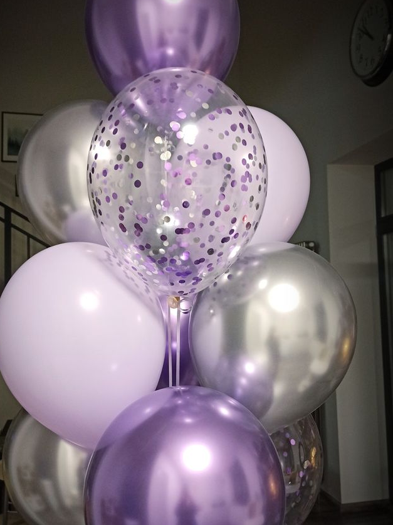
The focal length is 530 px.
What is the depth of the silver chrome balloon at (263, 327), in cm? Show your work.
Edge pixels: (272, 244), (272, 433)
Physical span: about 31.2 cm
Apparent span = 433 - 244 = 189 px
Depth = focal length * physical span / apparent span = 530 * 31.2 / 189 = 87.5 cm
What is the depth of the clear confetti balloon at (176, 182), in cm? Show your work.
Edge pixels: (176, 68), (176, 296)
Physical span: about 33.2 cm
Apparent span = 296 - 68 = 228 px
Depth = focal length * physical span / apparent span = 530 * 33.2 / 228 = 77.2 cm
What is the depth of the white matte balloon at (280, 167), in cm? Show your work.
Edge pixels: (267, 111), (269, 243)
Physical span: about 26.6 cm
Apparent span = sqrt((269 - 267)^2 + (243 - 111)^2) = 132 px
Depth = focal length * physical span / apparent span = 530 * 26.6 / 132 = 106.8 cm
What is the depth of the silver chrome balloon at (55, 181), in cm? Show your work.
Edge pixels: (62, 107), (60, 243)
Physical span: about 26.5 cm
Apparent span = sqrt((62 - 60)^2 + (243 - 107)^2) = 136 px
Depth = focal length * physical span / apparent span = 530 * 26.5 / 136 = 103.3 cm
